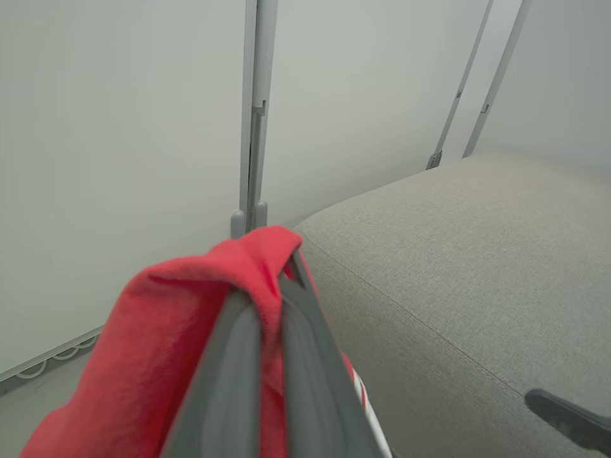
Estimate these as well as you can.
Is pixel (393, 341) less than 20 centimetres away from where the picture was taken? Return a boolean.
false
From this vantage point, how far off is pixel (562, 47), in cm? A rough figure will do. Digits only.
109
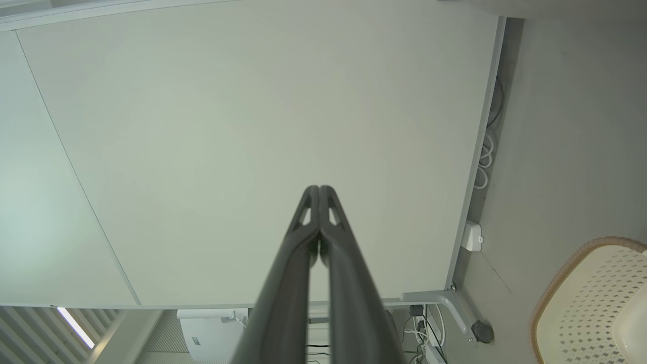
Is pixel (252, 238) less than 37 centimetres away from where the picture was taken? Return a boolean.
false
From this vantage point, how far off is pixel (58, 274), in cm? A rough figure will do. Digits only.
87
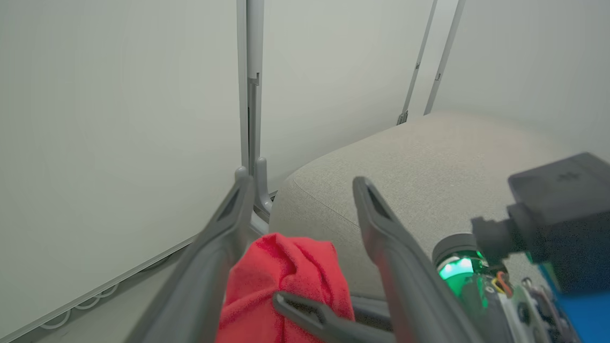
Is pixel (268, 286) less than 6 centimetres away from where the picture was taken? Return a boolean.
false
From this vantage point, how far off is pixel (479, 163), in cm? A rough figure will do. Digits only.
62
